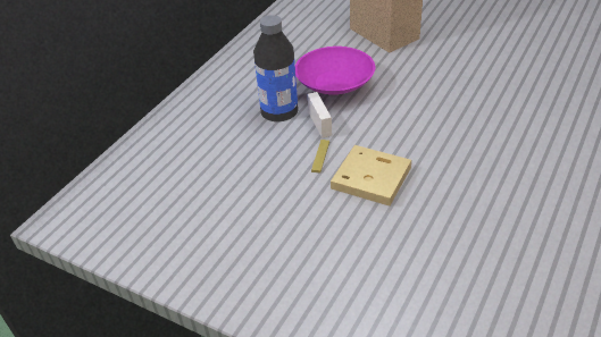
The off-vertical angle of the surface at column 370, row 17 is 0°.
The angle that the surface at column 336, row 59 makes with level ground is 40°.
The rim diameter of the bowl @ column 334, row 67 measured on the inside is 11.9 cm.
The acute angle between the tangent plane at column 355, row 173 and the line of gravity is 89°.
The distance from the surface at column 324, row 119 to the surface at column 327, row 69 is 16.6 cm.
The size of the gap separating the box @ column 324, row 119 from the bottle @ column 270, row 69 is 1.6 cm.
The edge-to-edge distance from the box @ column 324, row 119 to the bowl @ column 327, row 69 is 0.7 cm.
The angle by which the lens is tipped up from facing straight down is 49°.
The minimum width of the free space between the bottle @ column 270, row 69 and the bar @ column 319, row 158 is 7.3 cm.
